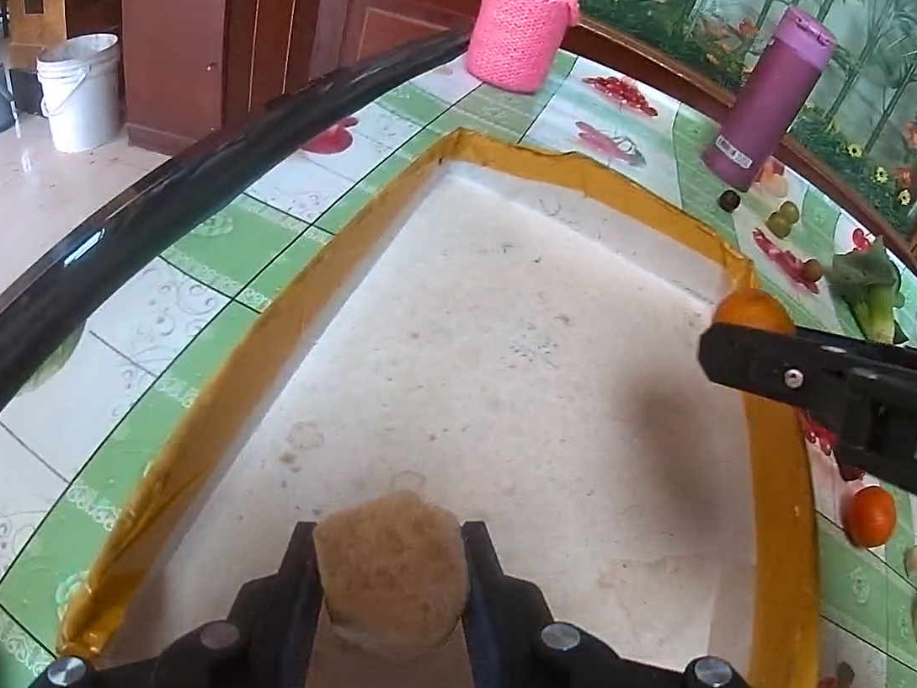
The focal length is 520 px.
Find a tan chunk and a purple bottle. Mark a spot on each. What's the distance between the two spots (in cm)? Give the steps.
Tan chunk: at (390, 572), depth ≈ 9.5 cm
Purple bottle: at (770, 102), depth ≈ 33.3 cm
Gap in the image plane ≈ 49.4 cm
Depth gap = 33.3 - 9.5 = 23.8 cm
Straight-line distance = √(gap in the image plane² + depth gap²) = √(49.4² + 23.8²) = 54.8 cm
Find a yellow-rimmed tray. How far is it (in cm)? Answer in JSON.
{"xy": [770, 497], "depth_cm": 15.8}
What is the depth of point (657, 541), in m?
0.169
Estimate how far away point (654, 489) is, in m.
0.182
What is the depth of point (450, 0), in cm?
95.9
